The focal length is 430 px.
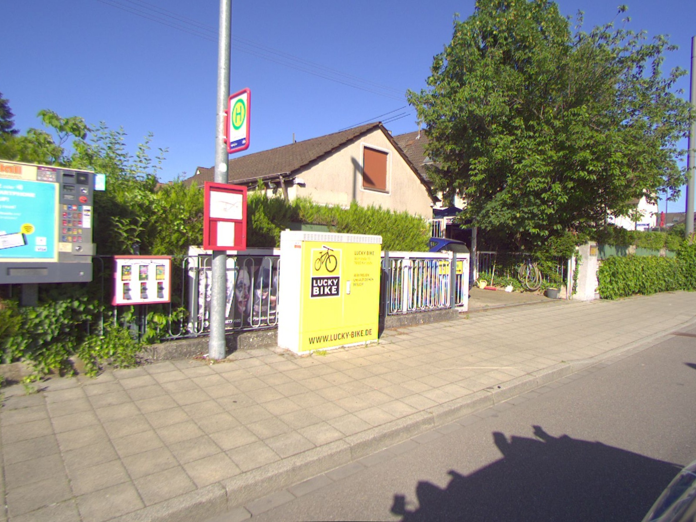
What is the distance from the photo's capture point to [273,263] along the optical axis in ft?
20.1

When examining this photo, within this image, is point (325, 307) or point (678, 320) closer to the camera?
point (325, 307)

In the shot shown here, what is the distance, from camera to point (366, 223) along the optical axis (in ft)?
23.9

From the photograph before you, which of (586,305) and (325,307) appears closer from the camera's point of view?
(325,307)

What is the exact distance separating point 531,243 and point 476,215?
2.16m

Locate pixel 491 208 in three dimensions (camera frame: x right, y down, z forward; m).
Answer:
(4.13, -1.46, 12.39)

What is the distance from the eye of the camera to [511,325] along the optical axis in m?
8.17

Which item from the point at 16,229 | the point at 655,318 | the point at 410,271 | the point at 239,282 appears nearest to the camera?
the point at 16,229

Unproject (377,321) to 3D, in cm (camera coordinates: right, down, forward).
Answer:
(48, 95, 705)

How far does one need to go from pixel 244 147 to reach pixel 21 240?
2.20 metres

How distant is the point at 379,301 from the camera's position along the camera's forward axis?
7466 mm

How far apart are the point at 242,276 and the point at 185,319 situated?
0.88 metres

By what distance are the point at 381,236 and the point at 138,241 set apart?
398cm

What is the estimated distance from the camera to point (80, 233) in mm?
4090

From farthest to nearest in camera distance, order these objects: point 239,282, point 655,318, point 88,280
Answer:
1. point 655,318
2. point 239,282
3. point 88,280

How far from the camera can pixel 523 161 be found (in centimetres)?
1083

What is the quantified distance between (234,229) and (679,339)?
27.4 feet

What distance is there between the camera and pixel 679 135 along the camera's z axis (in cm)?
1072

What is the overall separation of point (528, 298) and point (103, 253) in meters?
10.5

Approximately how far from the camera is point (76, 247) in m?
4.07

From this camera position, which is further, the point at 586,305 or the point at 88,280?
the point at 586,305

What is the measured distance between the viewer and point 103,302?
14.9 feet

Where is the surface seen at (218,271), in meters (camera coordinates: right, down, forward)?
(-1.50, 0.11, 5.00)
